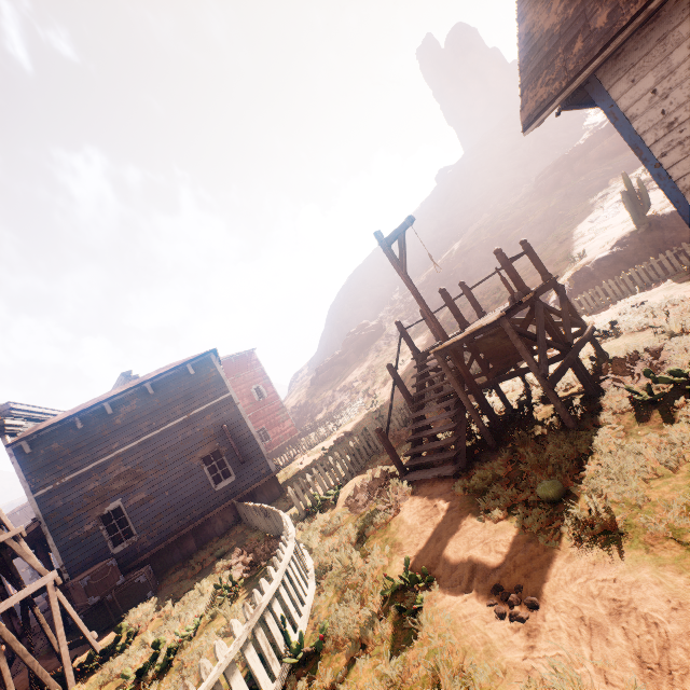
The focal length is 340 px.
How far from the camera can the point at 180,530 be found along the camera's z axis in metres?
13.7

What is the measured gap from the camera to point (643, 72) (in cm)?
493

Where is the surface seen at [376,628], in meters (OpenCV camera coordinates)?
(0.38, 3.40, 4.15)

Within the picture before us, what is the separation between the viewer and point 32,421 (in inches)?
606

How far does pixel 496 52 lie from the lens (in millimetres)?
67688

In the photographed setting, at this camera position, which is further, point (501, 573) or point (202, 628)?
point (202, 628)

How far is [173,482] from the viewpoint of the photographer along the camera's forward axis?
46.2 feet

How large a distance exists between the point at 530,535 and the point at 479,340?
4512 mm

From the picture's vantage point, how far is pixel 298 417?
5191 cm

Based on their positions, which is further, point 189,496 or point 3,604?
point 189,496

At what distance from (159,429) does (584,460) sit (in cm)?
1483

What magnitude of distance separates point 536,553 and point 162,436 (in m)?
14.4

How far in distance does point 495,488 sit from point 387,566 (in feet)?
6.71

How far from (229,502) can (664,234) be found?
22.1 meters

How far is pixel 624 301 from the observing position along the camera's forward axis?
13.7 meters

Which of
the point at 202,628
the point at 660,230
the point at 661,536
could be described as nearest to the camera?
the point at 661,536

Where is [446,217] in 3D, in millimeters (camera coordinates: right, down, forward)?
(19786, -24811, 67000)

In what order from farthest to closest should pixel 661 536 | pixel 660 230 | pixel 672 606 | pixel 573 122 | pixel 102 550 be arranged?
pixel 573 122 → pixel 660 230 → pixel 102 550 → pixel 661 536 → pixel 672 606

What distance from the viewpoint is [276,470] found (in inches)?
596

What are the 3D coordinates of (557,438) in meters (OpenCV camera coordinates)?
(3.65, 1.60, 5.91)

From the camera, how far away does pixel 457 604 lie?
384 centimetres

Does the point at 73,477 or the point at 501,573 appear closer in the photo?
the point at 501,573

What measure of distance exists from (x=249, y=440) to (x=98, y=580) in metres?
6.49
